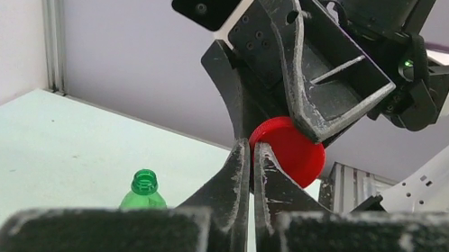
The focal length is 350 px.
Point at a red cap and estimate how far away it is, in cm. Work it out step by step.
Location: (299, 156)
Edges: (260, 125), (320, 171)
Apparent size = √((320 - 260)² + (171 - 125)²) = 76 px
Real size ≈ 3.4 cm
Distance from the camera = focal length · real size / apparent size = 350 · 3.4 / 76 = 15.7 cm
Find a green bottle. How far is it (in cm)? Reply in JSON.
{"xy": [142, 196], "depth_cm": 43.2}
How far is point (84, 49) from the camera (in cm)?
86.7
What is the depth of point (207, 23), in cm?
26.2
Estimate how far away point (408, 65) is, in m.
0.295
